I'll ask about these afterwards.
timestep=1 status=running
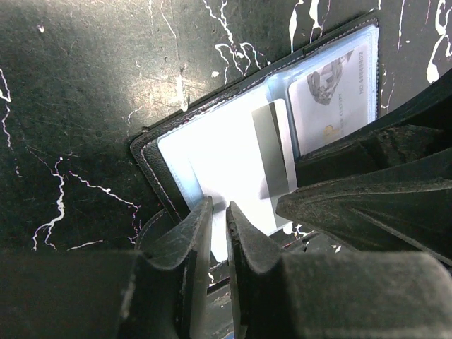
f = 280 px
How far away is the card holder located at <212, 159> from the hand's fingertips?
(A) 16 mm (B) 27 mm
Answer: B
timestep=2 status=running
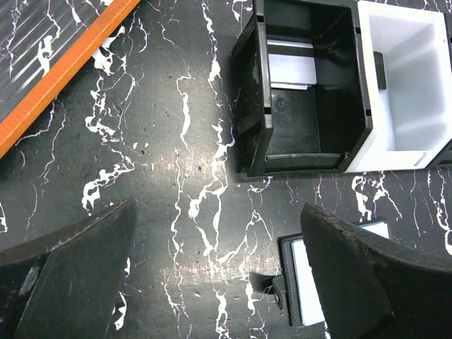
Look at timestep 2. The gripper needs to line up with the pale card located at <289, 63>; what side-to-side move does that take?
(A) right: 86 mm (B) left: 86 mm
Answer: A
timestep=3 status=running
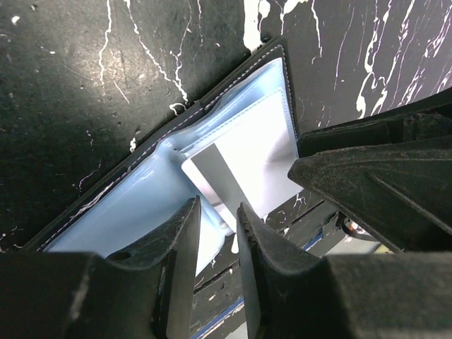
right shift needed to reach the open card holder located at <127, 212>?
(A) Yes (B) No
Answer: B
